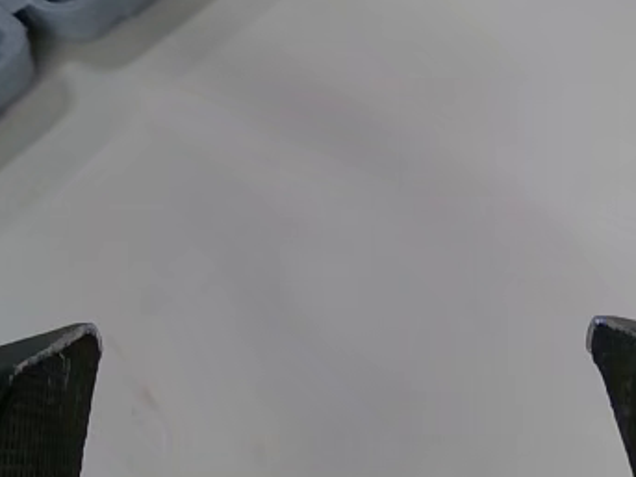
(1) Tell me how much more distant point column 191, row 264 is than point column 2, row 459.
[1] 9.6 cm
[2] 27.6 cm
[3] 46.7 cm
[4] 16.3 cm
Solution: 4
(2) Not the pixel distance, the real one: how far is point column 2, row 459 from point column 191, row 264?
[1] 26.1 cm
[2] 16.4 cm
[3] 10.3 cm
Solution: 2
(3) Depth estimate for point column 13, row 95, please.
[1] 25.8 cm
[2] 45.4 cm
Solution: 1
